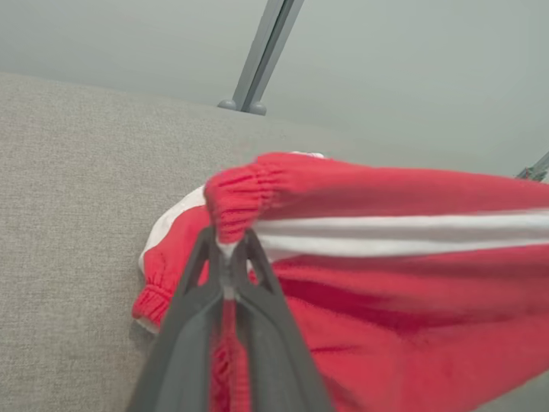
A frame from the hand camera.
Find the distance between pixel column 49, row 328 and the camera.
About 0.181 m.
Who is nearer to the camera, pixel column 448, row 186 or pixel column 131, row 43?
Pixel column 448, row 186 is in front.
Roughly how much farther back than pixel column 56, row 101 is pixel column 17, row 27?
Something like 0.212 m.
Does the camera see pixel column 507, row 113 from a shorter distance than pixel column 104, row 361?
No
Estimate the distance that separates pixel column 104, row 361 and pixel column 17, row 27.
Looks like 0.602 m.
